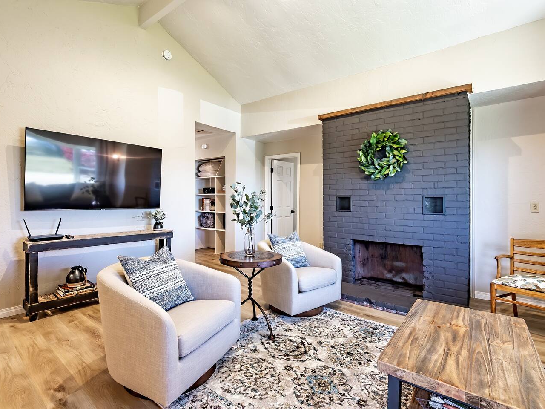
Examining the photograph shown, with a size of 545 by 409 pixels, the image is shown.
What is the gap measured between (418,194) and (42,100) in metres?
4.27

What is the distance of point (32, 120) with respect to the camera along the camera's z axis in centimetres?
289

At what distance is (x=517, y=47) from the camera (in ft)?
9.47

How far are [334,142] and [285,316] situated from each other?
2388 mm

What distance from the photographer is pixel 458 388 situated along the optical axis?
1090 mm

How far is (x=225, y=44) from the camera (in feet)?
13.4

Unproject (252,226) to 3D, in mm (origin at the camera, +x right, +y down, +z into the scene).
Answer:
(-184, 194, 2518)

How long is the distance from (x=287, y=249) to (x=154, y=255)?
1.37 metres

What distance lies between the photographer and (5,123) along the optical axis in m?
2.73

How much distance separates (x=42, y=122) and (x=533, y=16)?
507 centimetres

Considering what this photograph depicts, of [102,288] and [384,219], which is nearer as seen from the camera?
[102,288]

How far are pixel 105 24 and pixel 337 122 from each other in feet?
10.5

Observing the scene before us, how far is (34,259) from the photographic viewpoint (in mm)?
2631

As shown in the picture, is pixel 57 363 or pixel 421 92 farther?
pixel 421 92

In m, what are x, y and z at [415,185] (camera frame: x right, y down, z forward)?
(1.65, -0.21, 3.29)

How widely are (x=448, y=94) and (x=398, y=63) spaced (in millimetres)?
858

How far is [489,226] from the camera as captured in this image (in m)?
3.37

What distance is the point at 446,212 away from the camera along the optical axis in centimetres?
309

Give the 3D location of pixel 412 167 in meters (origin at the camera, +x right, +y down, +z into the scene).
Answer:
(1.63, -0.43, 3.31)

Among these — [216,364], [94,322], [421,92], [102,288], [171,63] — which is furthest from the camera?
[171,63]

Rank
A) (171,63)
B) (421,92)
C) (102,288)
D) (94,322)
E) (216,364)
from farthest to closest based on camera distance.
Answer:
(171,63) → (421,92) → (94,322) → (216,364) → (102,288)

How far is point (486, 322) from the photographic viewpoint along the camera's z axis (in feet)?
5.54
